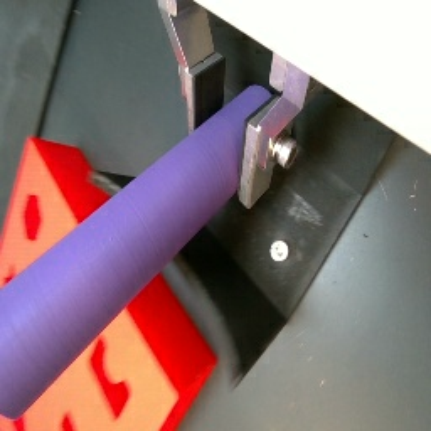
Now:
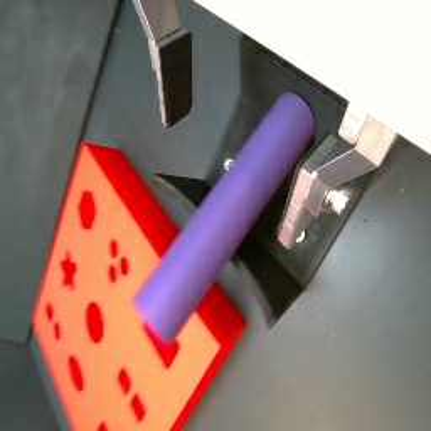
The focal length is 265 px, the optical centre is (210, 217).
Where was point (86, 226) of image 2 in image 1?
[31, 237]
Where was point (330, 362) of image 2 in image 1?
[321, 417]
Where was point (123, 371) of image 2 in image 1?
[67, 418]
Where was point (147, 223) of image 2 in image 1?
hidden
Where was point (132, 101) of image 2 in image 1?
[92, 92]
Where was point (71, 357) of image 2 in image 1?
hidden
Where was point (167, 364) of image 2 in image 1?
[116, 414]
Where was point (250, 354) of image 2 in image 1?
[221, 399]
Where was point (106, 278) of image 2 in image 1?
hidden
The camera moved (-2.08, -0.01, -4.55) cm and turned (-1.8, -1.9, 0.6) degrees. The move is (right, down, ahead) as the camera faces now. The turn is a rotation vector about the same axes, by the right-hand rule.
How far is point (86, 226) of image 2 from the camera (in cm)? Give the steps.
Same point in image 1: (31, 237)
Lens distortion: small
With the camera's turn undone = (31, 237) rotated by (1.8, 1.9, -0.6) degrees = (44, 230)
Disparity in x = 44 - 86 = -42 px
Pixels from centre = 44 - 210 = -166 px
Depth = (focal length * move right - pixels from centre * move ahead) / disparity = (265 * (-2.08) - (-166) * (-4.55)) / (-42) = (-551.2 - 755.3) / (-42) = -1306.5 / (-42) = 31.1 cm
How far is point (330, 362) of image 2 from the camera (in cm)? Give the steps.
Same point in image 1: (321, 417)
Lens distortion: small, but non-square pixels can throw off triangulation
Depth by eye ~ 20.6 cm
